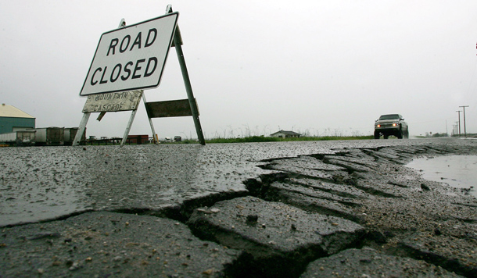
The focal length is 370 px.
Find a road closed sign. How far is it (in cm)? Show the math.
Position in the image: (130, 57)
Opposite edges: (80, 94), (178, 15)
Span in pixels = √((178 - 80)² + (94 - 15)²) = 126 px
Actual span ≈ 118.5 cm
Depth = focal length × actual span / span in pixels = 370 × 118.5 / 126 = 348.0 cm
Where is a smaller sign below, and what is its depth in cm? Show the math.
Position in the image: (112, 101)
Opposite edges: (84, 105), (140, 98)
Span in pixels = √((140 - 84)² + (105 - 98)²) = 56 px
Actual span ≈ 68.2 cm
Depth = focal length × actual span / span in pixels = 370 × 68.2 / 56 = 450.6 cm
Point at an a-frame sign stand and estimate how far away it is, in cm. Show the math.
Position in the image: (149, 106)
Opposite edges: (79, 126), (190, 84)
Span in pixels = √((190 - 79)² + (126 - 84)²) = 119 px
Actual span ≈ 144.6 cm
Depth = focal length × actual span / span in pixels = 370 × 144.6 / 119 = 449.6 cm
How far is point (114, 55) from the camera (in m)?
3.604
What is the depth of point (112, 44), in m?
3.671
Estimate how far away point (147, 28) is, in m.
3.477
